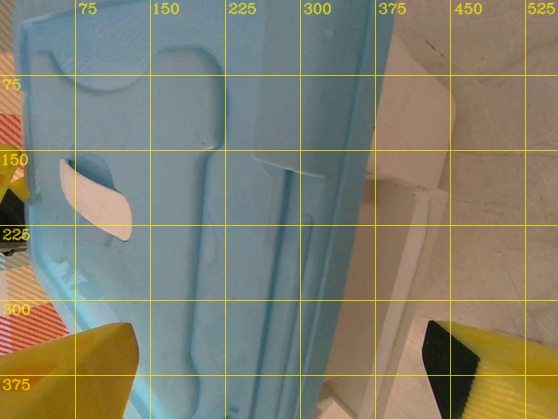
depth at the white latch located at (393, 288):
107mm
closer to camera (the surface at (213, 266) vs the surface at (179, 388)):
The surface at (213, 266)
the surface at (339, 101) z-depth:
86mm
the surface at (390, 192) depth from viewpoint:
105mm
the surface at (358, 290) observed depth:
116mm
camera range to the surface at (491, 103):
209mm
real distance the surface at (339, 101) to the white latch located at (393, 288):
60mm
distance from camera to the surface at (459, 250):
232mm
